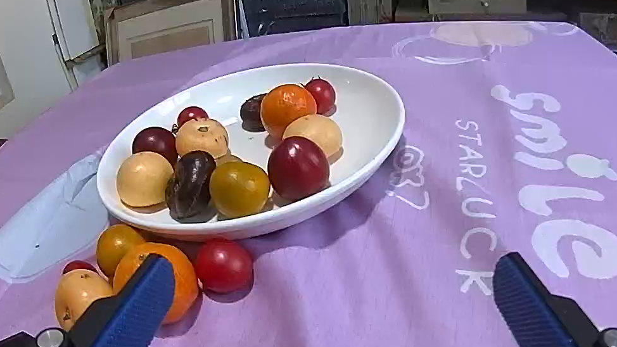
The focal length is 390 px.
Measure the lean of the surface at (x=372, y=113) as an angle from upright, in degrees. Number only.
55
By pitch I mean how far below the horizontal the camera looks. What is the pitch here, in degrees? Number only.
34
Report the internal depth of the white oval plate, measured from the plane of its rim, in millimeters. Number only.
32
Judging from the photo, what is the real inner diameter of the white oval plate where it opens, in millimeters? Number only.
250
